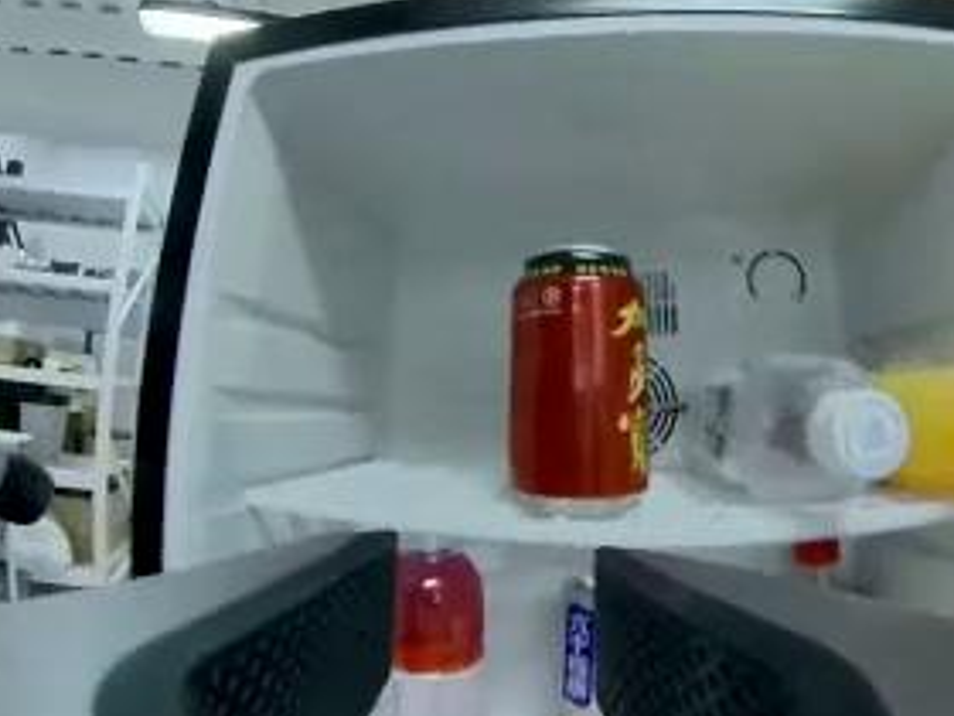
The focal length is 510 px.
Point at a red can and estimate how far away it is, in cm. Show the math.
Position in the image: (574, 305)
Edge pixels: (512, 380), (645, 380)
Size in the image = 645 - 512 = 133 px
Actual size ≈ 6.0 cm
Distance = focal length · actual size / size in the image = 510 · 6.0 / 133 = 23.0 cm
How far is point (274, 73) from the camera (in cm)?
23.0
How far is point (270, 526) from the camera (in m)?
0.230
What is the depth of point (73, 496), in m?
1.962
